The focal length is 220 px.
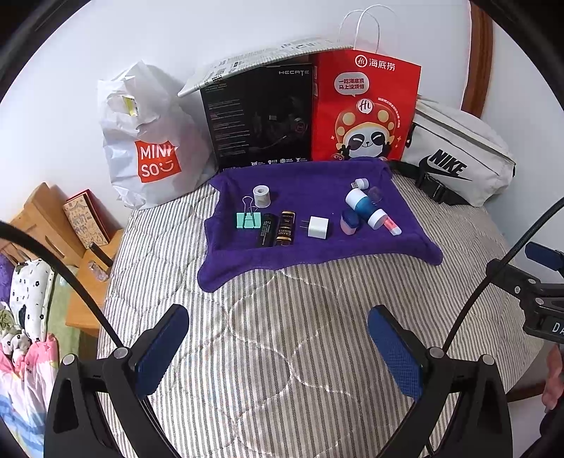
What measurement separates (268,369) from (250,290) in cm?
11.5

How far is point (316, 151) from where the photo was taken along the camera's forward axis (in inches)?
17.06

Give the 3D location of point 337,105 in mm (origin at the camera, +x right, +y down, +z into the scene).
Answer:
(115, -270, 345)

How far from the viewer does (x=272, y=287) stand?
0.303 m

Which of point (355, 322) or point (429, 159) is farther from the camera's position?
point (429, 159)

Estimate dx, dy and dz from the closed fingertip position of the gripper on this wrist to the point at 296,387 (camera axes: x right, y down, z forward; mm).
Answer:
(23, 136, 88)

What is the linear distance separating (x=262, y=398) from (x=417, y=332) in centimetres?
22.4

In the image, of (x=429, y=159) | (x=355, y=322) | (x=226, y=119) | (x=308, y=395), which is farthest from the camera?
(x=429, y=159)

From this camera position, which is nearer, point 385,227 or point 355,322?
point 355,322

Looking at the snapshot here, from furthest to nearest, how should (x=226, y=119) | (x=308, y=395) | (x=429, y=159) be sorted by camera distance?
(x=429, y=159) > (x=226, y=119) > (x=308, y=395)

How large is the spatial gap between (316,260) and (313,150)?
26.2cm

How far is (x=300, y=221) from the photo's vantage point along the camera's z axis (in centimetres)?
36.7

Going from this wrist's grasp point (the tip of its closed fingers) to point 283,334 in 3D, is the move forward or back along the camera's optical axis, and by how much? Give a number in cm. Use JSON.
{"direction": "forward", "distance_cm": 13.0}

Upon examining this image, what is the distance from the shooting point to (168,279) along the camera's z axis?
0.321 meters

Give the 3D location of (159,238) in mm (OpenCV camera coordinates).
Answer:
(-228, -11, 372)

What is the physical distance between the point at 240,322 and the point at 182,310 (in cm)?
19.0

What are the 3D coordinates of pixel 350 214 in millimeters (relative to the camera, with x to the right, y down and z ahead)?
(113, -48, 323)

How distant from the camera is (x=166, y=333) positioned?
82 mm

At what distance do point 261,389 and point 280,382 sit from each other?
0.082 ft

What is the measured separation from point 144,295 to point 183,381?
0.158m

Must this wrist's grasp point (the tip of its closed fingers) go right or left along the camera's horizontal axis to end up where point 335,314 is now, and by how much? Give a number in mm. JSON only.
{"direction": "right", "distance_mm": 77}

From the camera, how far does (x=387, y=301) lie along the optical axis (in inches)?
10.84

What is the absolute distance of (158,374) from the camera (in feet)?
0.225

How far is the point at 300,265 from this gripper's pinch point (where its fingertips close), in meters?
0.193

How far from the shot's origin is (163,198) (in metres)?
0.412

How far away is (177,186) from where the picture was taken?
15.69 inches

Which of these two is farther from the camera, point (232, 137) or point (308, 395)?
point (232, 137)
